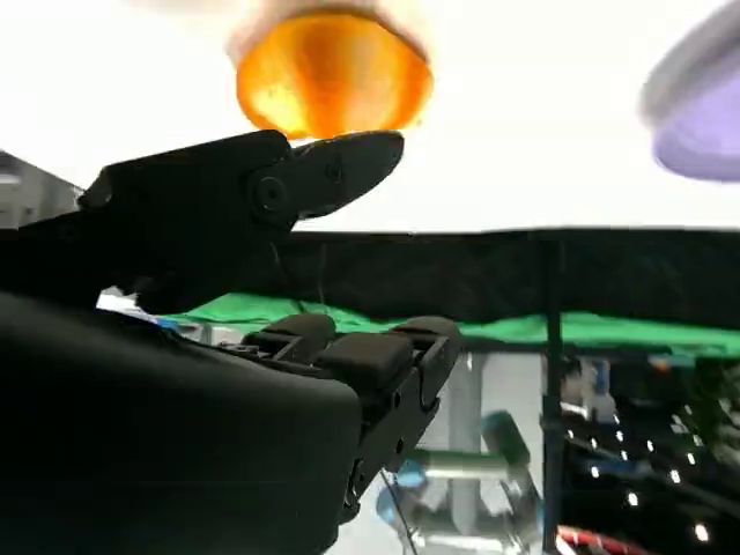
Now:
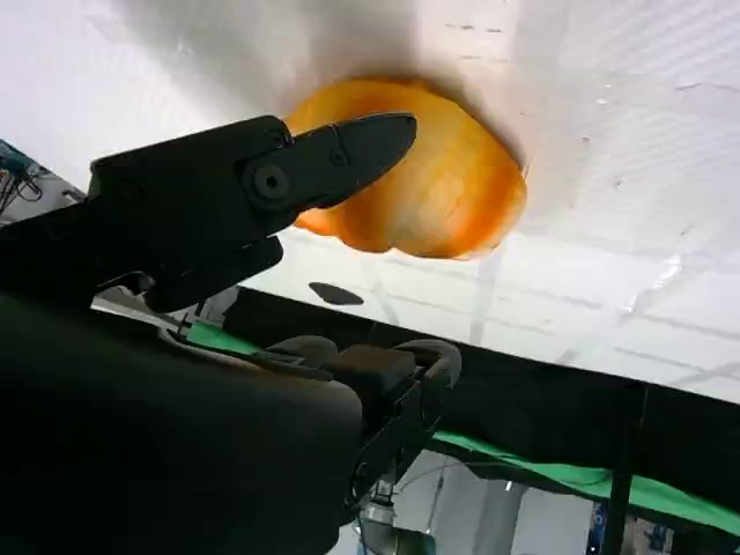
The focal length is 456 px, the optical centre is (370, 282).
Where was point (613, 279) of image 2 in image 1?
[508, 138]
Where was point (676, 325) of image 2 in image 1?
[560, 166]
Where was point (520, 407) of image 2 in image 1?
[464, 283]
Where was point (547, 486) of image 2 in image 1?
[498, 346]
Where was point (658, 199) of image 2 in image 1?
[521, 66]
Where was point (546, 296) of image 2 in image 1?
[463, 167]
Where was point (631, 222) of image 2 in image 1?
[509, 88]
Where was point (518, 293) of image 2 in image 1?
[442, 169]
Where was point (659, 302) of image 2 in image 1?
[544, 149]
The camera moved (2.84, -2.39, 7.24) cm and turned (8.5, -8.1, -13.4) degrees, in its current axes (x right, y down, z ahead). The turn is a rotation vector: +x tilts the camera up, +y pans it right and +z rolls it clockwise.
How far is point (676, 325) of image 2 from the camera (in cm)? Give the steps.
Same point in image 1: (560, 166)
Lens distortion: small
With the camera's turn undone = (560, 166) rotated by (-8.5, 8.1, 13.4) degrees = (651, 286)
Shift in y = 286 − 325 = -39 px
Pixels from centre = 286 − 282 = 4 px
Depth = (focal length × move down − pixels from centre × move ahead) ÷ shift = (456 × (-2.39) − 4 × 7.24) ÷ (-39) = (-1089.84 − 28.96) ÷ (-39) = -1118.8 ÷ (-39) = 28.7 cm
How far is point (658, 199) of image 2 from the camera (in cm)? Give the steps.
Same point in image 1: (521, 66)
Lens distortion: small
With the camera's turn undone = (521, 66) rotated by (-8.5, 8.1, 13.4) degrees = (626, 180)
Shift in x = 626 − 658 = -32 px
Pixels from centre = 626 − 370 = 256 px
Depth = (focal length × move right − pixels from centre × move ahead) ÷ shift = (456 × 2.84 − 256 × 7.24) ÷ (-32) = (1295.04 − 1853.44) ÷ (-32) = -558.4 ÷ (-32) = 17.4 cm
